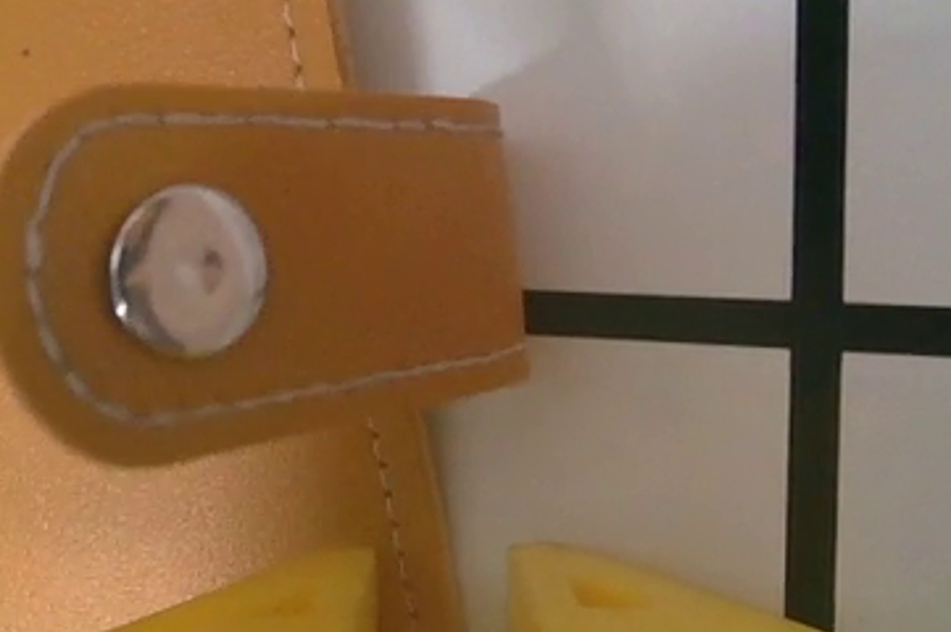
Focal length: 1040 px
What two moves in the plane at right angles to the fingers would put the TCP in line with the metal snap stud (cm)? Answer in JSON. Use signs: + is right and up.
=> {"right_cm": -1.6, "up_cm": 4.2}
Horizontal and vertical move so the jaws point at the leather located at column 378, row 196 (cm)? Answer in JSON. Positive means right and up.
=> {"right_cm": -0.5, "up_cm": 4.0}
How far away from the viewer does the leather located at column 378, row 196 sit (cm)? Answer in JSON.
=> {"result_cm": 7.4}
